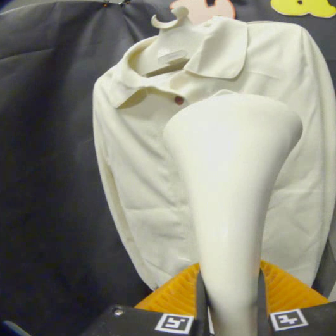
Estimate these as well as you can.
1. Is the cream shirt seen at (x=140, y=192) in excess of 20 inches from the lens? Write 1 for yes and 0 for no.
0
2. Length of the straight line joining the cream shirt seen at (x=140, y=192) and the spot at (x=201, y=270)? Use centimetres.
25.8 centimetres
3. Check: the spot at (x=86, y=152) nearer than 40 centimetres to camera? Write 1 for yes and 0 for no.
0
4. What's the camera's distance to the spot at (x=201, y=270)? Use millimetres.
107 millimetres
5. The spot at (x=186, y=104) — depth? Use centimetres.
27.4 centimetres
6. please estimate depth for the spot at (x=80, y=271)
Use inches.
23.4 inches
